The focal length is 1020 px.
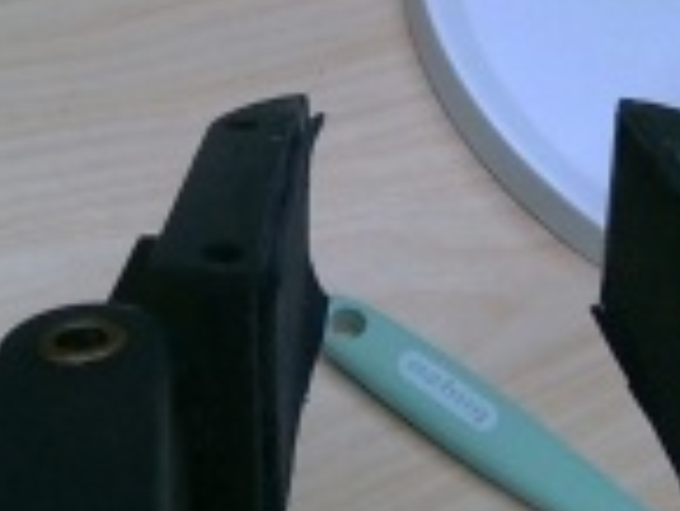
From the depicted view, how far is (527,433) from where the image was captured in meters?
0.22

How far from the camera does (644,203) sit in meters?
0.10

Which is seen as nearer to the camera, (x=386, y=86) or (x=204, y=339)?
(x=204, y=339)

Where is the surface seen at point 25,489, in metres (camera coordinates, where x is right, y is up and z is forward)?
(-0.018, -0.014, 0.062)

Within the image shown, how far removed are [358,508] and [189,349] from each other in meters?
0.14

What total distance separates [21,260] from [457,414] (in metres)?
0.10

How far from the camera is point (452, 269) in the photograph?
0.803 feet

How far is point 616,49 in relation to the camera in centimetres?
28.0

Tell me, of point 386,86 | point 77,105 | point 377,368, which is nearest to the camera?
point 377,368

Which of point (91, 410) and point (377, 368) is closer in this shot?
point (91, 410)

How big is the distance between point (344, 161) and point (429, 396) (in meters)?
0.07

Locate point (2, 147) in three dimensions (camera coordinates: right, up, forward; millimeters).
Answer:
(-77, 25, 236)

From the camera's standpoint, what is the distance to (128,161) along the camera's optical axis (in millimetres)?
241

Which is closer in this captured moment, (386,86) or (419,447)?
(419,447)

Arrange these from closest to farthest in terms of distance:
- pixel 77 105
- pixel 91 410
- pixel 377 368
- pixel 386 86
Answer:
pixel 91 410
pixel 377 368
pixel 77 105
pixel 386 86

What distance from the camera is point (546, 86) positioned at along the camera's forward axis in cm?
26.7

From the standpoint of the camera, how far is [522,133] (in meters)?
0.26

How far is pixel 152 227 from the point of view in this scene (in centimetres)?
23.4

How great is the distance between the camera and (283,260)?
0.289 ft

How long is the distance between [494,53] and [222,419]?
20.4 cm

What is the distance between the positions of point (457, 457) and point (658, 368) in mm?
128

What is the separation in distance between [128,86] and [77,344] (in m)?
0.18

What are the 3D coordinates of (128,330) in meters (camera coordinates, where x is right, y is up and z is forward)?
(-0.015, -0.005, 0.076)
